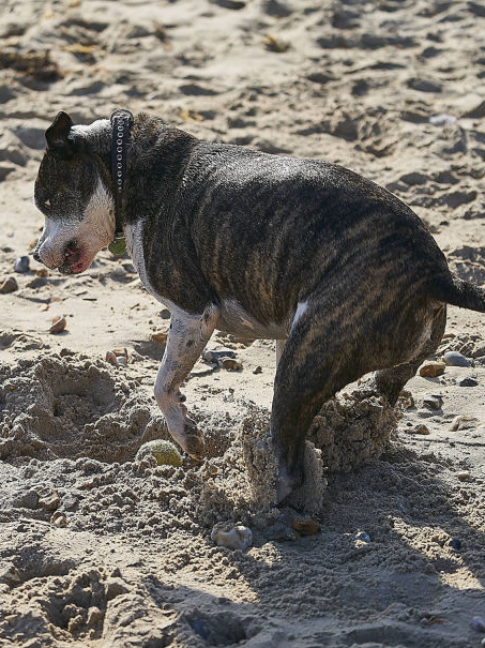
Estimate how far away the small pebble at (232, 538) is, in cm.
457.8
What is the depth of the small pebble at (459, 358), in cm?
604.3
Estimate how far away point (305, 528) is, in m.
4.637
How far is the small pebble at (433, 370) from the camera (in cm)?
595.3
